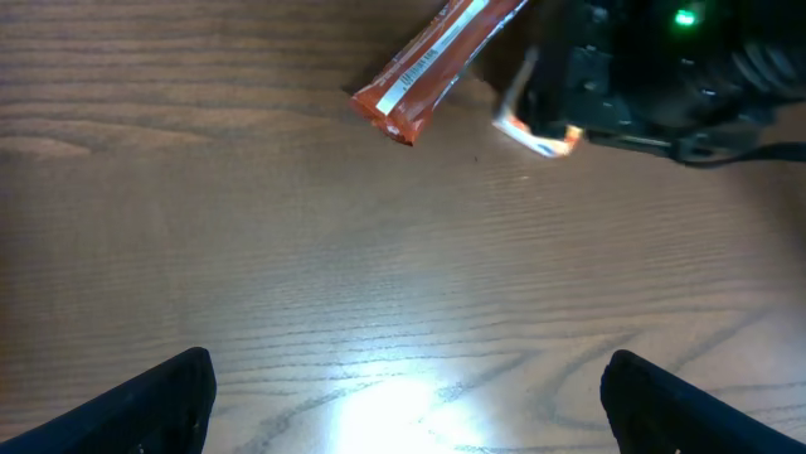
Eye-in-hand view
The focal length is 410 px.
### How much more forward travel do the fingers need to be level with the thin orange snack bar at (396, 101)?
198 millimeters

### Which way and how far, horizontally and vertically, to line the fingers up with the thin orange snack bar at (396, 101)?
left 6 millimeters, up 30 millimeters

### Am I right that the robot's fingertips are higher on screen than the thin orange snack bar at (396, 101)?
no

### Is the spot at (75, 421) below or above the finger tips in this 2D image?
below

